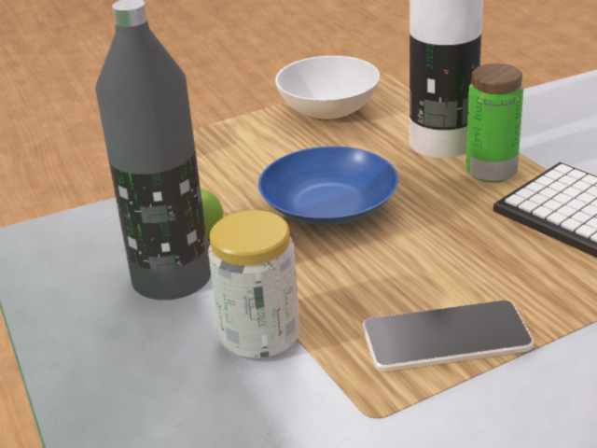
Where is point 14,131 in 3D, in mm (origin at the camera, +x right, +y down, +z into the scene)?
(-797, -260, 2739)

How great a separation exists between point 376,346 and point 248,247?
6.46 inches

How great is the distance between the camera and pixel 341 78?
1422 millimetres

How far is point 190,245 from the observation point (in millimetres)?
1014

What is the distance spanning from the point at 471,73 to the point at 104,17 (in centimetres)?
247.7

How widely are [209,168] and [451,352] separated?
1.541ft

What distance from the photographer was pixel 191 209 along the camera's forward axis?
99.7cm

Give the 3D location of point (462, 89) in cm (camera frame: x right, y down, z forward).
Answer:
(20.2, -16.6, 120.4)

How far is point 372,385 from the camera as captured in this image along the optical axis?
0.907 meters

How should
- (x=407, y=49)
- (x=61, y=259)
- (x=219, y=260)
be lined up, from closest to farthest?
(x=219, y=260), (x=61, y=259), (x=407, y=49)

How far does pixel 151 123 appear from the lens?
0.924 metres

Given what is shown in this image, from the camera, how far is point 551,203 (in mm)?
1119

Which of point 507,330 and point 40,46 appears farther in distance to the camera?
point 40,46

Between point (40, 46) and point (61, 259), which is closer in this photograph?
point (61, 259)

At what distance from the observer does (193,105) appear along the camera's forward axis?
2.808 meters

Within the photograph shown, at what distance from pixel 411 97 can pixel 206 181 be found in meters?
0.282

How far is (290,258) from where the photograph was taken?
905 millimetres

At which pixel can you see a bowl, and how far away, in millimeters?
(327, 85), 1424 millimeters
